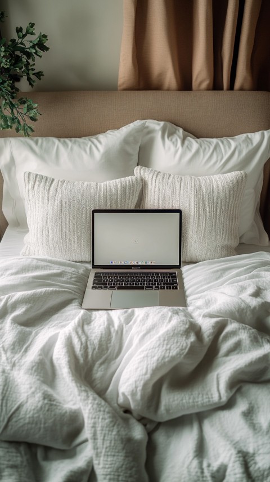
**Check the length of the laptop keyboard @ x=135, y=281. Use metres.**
0.27 m.

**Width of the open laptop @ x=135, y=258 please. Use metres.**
0.31 m.

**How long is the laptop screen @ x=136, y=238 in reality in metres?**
0.29 m.

